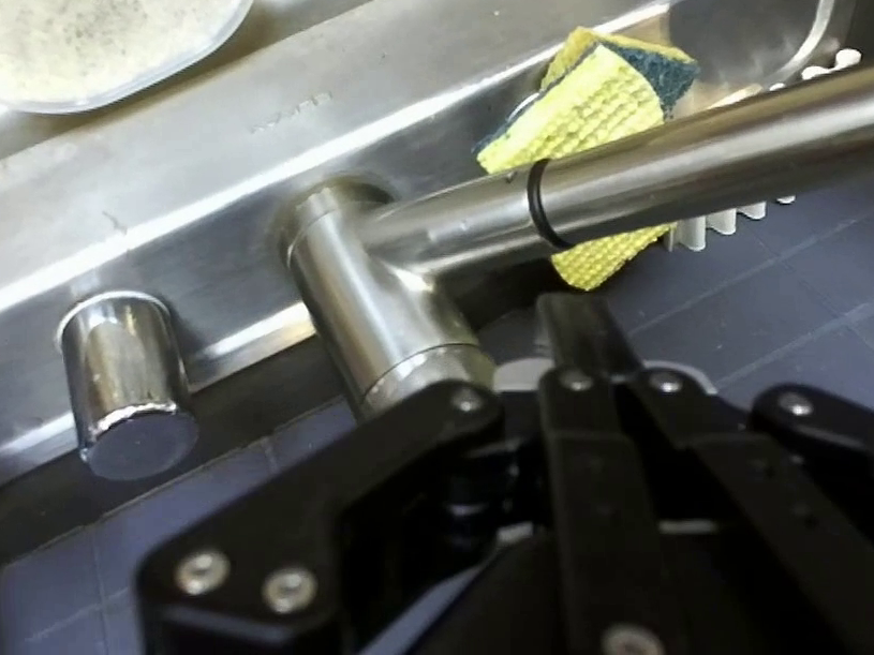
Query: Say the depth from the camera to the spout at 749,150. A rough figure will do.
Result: 203 mm
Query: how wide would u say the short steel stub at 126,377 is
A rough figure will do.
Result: 42 mm
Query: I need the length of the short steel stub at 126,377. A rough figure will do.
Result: 77 mm
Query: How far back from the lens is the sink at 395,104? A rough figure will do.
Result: 335 mm
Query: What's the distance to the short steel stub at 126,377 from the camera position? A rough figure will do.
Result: 293 mm
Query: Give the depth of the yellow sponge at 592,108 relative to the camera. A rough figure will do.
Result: 308 mm
